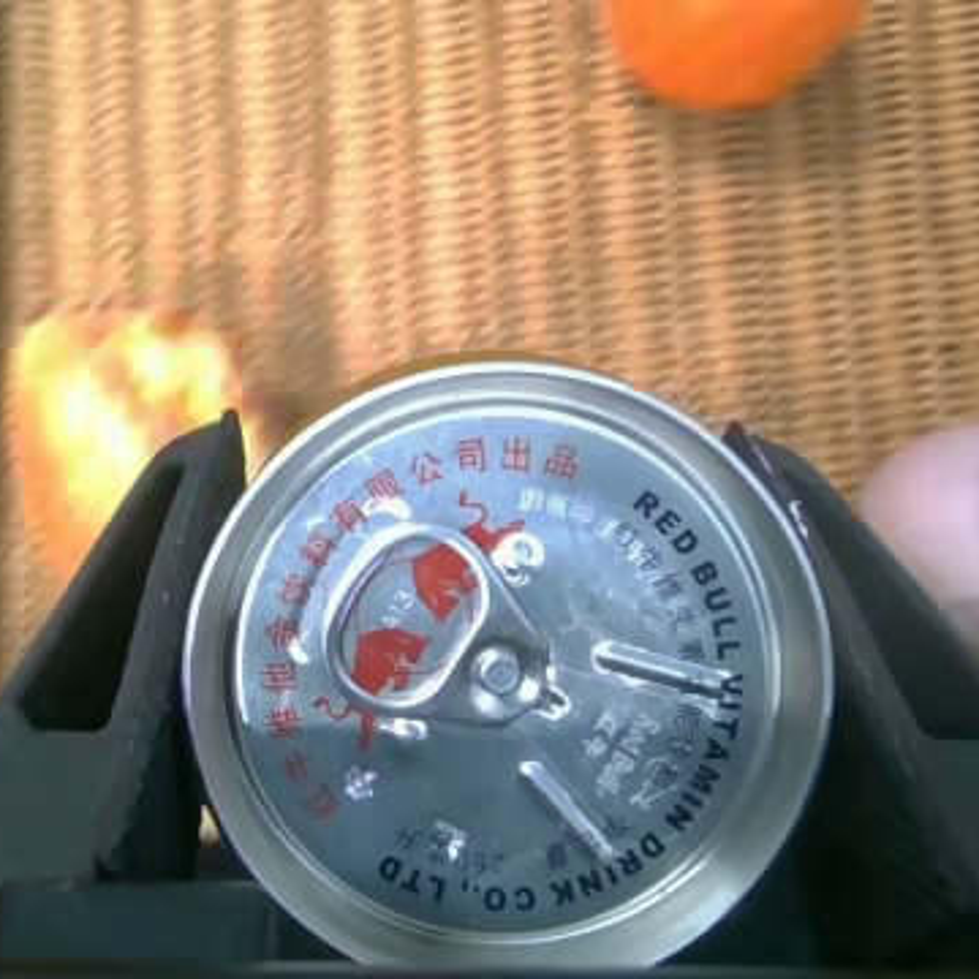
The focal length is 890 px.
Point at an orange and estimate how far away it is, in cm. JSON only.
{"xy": [727, 42], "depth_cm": 23.7}
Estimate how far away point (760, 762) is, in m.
0.089
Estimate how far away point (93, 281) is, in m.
0.276
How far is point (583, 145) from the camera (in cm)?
29.0
